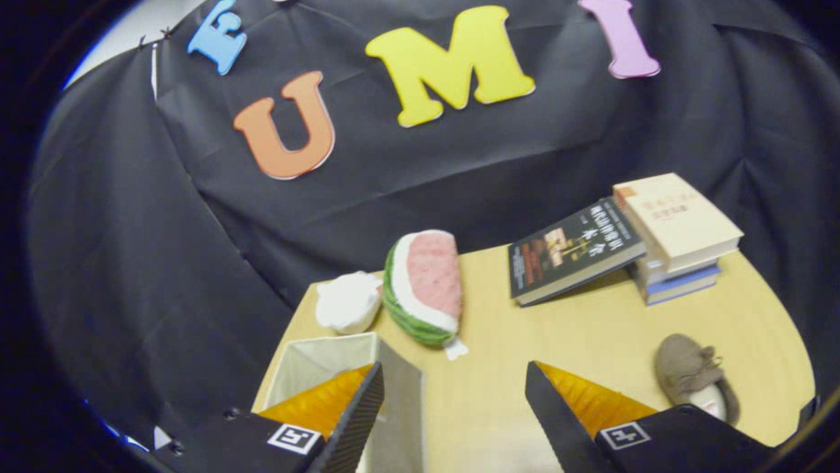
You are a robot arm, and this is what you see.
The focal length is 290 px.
> Direction in the image for moving the dark book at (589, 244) to the shoe? Answer up or down.
down
> Toward which side of the frame must the watermelon-slice plush toy be moved to get to the shoe? Say left or right.
right
> What horizontal direction, left or right, takes the dark book to the watermelon-slice plush toy in this picture?
left
> Is the watermelon-slice plush toy slimmer than 0.2 meters? Answer yes or no.
yes
> For the watermelon-slice plush toy to reach the shoe, which vertical direction in the image does it need to move?
down
> What depth direction, closer to the camera or farther from it, takes the shoe to the dark book?
farther
> To reach where the shoe sits, must the watermelon-slice plush toy move closer to the camera or farther from the camera?
closer
